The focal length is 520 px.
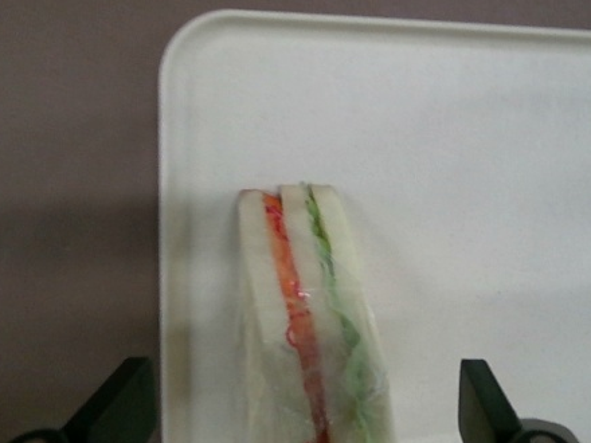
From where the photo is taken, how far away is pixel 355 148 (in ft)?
0.863

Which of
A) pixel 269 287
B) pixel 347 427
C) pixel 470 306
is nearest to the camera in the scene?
pixel 347 427

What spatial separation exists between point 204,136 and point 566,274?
205mm

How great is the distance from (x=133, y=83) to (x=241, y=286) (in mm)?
113

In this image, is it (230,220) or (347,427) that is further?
(230,220)

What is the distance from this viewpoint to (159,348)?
0.282 m

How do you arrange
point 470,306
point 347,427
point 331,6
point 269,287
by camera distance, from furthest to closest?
point 470,306
point 331,6
point 269,287
point 347,427

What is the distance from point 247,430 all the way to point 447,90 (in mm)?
206

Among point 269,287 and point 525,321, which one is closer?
point 269,287

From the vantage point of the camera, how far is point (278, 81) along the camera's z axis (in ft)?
0.849

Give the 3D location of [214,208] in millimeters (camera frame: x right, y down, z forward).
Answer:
(-40, -7, 269)

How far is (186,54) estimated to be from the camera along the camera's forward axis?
0.255 m

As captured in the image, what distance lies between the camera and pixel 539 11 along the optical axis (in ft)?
0.824

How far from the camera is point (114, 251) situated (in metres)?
0.275

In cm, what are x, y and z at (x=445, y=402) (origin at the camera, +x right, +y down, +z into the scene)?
(8.2, 9.9, 28.3)

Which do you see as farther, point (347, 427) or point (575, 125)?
point (575, 125)

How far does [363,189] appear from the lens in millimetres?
266

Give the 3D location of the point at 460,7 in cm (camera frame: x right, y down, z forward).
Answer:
(8.3, -10.9, 25.2)

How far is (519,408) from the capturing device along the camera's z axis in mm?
283

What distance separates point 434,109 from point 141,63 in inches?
5.80

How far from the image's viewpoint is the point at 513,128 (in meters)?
0.260

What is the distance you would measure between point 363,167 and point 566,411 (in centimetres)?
18.0

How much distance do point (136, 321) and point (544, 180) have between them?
226 millimetres
